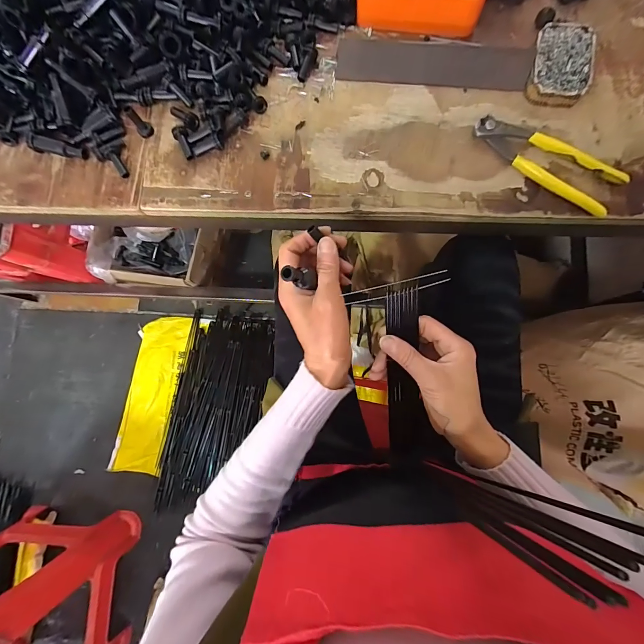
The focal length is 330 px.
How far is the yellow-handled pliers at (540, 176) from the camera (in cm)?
36.4
